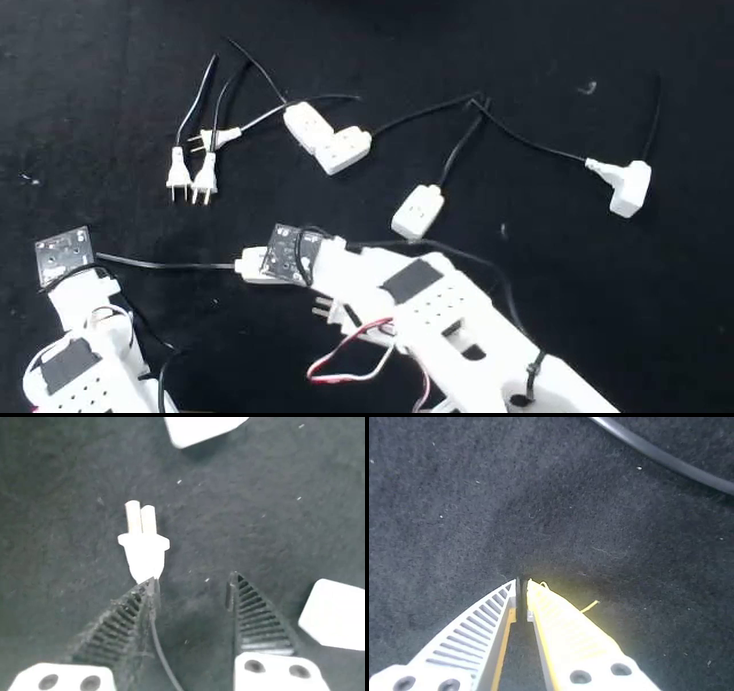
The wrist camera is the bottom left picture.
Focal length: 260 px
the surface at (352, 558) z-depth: 14.5 centimetres.
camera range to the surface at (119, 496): 11.9 centimetres.
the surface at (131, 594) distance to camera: 11.0 centimetres.
